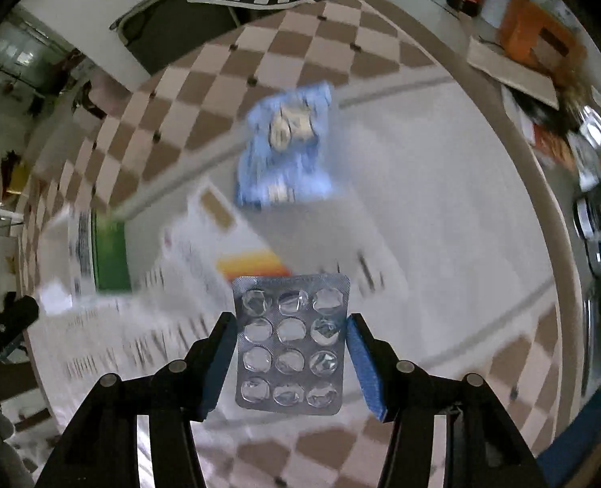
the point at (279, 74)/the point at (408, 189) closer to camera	The point at (408, 189).
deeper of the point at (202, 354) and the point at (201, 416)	The point at (202, 354).
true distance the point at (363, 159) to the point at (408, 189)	4.4 centimetres.
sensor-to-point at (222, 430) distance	17.8 centimetres.
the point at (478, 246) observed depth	16.9 centimetres.
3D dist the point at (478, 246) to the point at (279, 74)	24.9 centimetres.
